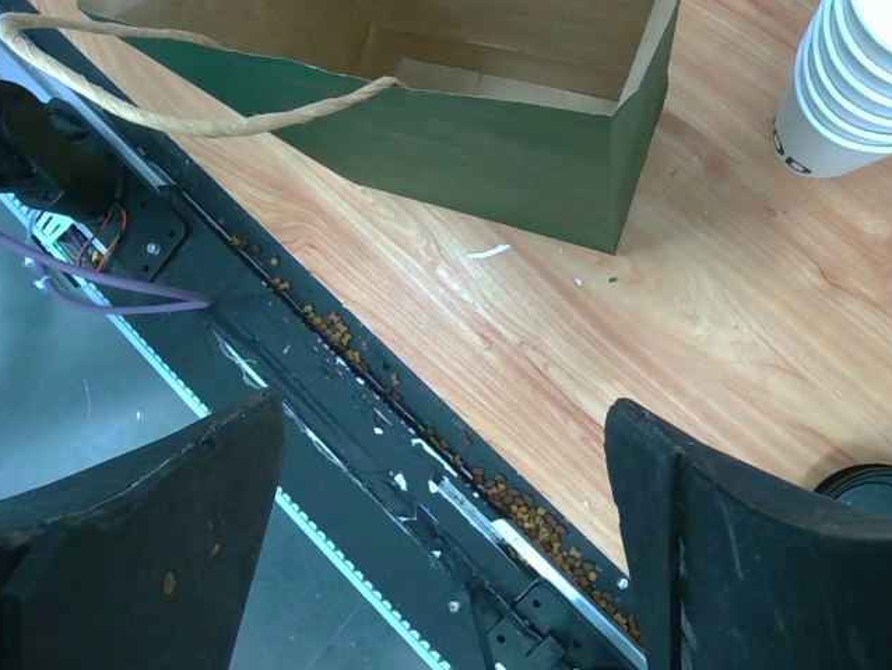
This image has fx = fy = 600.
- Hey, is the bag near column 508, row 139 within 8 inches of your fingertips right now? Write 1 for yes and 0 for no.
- 1
